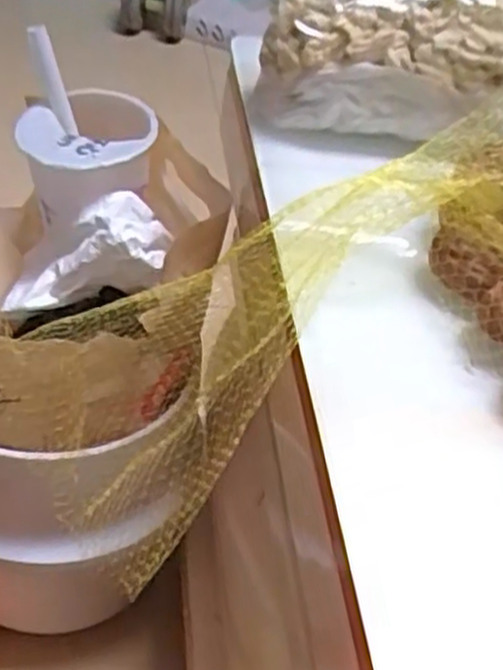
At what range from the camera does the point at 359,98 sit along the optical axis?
1.372 feet

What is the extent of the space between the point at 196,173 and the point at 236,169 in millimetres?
29

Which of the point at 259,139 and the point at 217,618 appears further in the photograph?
the point at 217,618

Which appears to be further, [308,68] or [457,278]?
[308,68]

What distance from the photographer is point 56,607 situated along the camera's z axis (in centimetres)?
62.7

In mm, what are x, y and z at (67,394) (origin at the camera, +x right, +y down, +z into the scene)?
(-112, 37, 455)

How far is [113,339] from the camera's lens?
441 mm

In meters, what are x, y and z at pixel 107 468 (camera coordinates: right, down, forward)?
(-0.097, 0.090, 0.502)

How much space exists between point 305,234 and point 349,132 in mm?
117

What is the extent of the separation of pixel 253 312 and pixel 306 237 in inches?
1.53

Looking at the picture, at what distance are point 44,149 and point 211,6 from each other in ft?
5.054

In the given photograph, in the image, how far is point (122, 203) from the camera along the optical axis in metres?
0.480

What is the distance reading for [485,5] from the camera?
410 mm

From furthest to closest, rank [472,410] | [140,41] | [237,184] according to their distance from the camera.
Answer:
1. [140,41]
2. [237,184]
3. [472,410]

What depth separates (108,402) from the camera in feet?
1.542

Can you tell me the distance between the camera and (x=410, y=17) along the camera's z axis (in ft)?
1.343

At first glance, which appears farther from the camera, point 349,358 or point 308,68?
point 308,68

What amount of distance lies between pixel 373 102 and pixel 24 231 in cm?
29.4

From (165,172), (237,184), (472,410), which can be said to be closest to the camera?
(472,410)

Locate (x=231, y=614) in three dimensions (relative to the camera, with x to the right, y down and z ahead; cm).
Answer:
(-1.6, 22.1, 58.8)

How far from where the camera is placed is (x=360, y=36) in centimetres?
41.2

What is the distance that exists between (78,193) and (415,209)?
25.2cm

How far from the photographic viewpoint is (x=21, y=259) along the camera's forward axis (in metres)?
0.538
